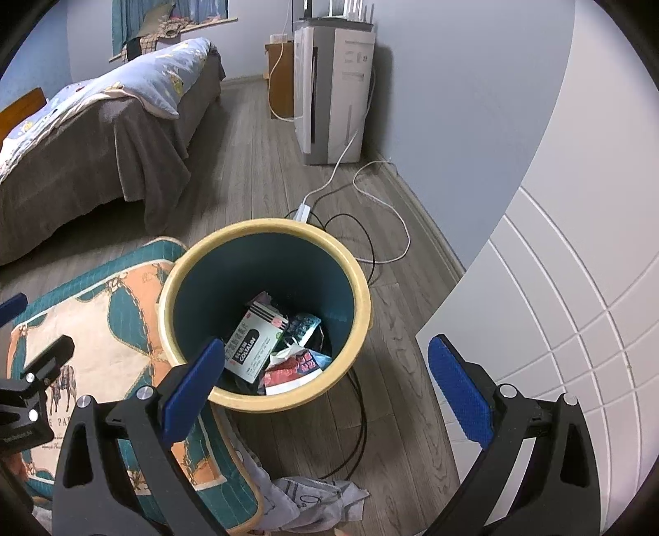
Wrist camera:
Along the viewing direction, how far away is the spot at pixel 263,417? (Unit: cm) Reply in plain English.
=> The z-distance from the camera to the spot at pixel 263,417 is 41.7 centimetres.
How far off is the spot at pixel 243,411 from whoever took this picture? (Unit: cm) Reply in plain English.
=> From where the picture was taken, the spot at pixel 243,411 is about 20.6 centimetres away.
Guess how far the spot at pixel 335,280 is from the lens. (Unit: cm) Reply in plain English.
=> Looking through the camera, the spot at pixel 335,280 is about 34.9 centimetres away.
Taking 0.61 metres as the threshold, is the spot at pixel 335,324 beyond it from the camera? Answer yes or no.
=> no
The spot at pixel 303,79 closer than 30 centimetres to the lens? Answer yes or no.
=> no
